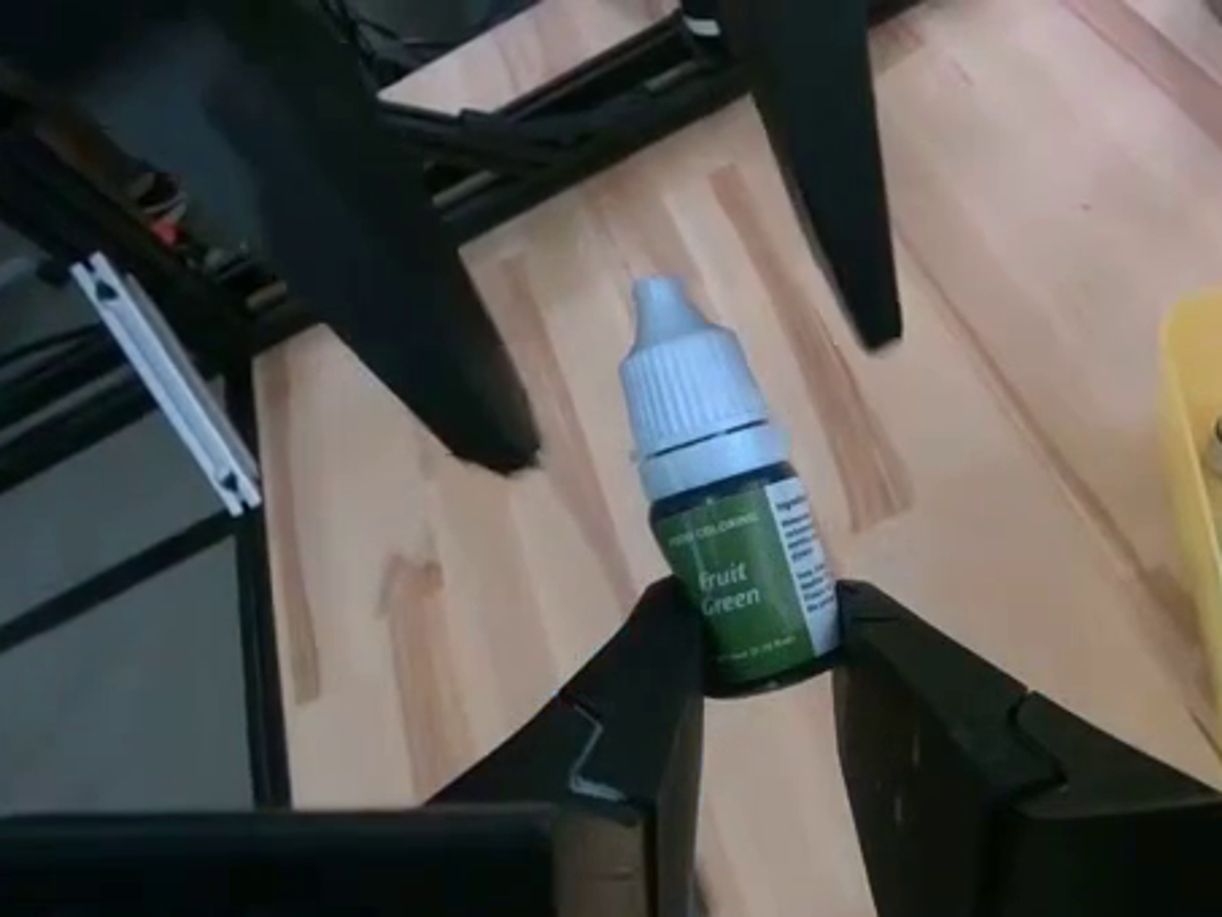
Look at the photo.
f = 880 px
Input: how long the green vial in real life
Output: The overall length of the green vial works out to 1.9 inches.
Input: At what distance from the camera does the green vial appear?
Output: The range from the camera to the green vial is 3.6 inches.
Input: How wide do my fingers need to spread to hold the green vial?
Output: The green vial is approximately 0.6 inches in width.
